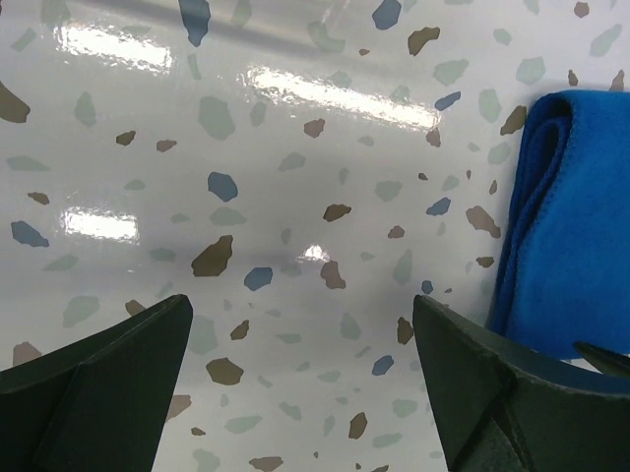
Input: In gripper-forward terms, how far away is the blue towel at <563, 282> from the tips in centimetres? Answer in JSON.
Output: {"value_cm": 5.9}
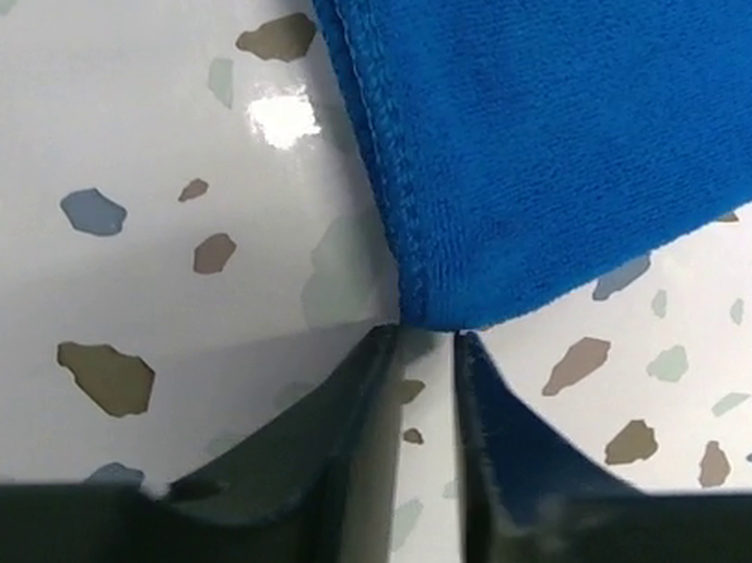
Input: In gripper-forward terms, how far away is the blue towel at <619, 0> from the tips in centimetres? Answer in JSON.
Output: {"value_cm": 3.8}
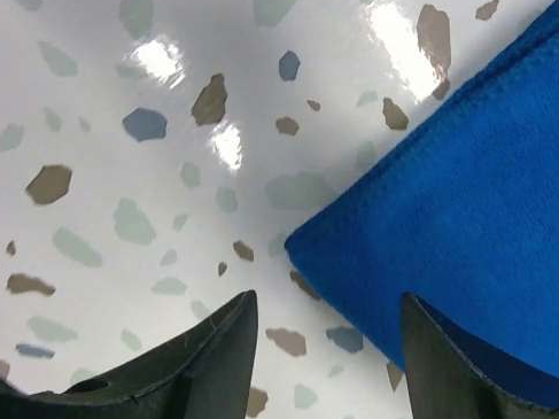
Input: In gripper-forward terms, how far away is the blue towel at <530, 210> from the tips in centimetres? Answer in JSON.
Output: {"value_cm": 3.7}
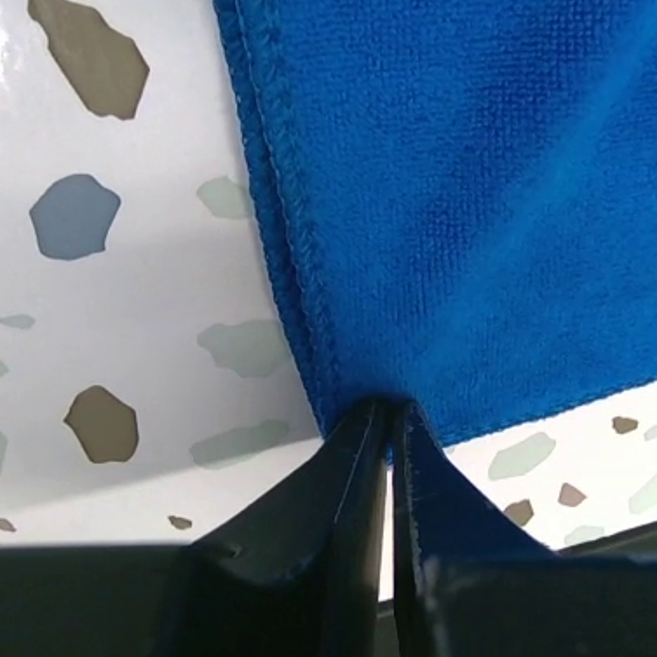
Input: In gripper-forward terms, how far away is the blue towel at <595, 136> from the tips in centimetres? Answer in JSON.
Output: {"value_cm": 2.3}
